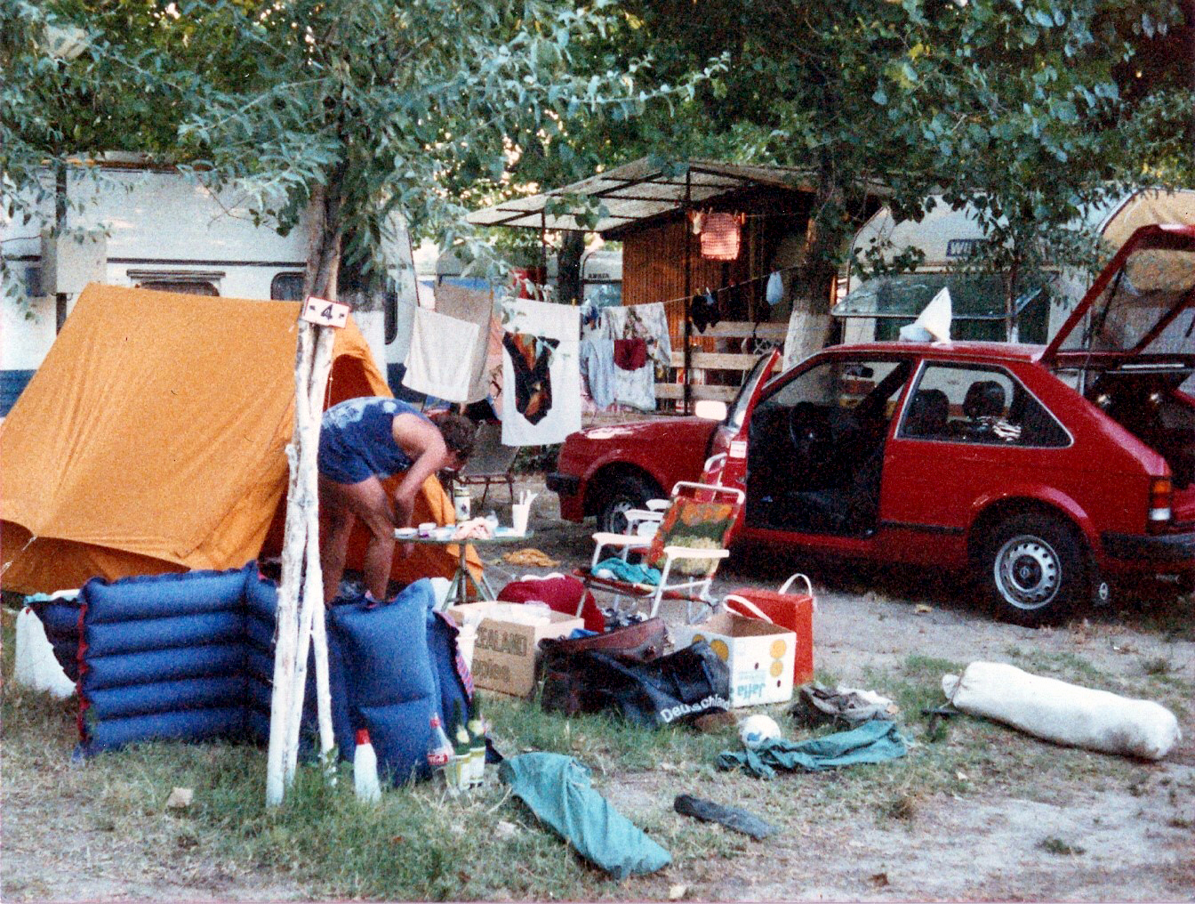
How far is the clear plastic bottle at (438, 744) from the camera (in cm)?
467.2
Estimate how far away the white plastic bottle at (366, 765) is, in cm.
443.8
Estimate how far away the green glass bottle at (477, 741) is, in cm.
475.8
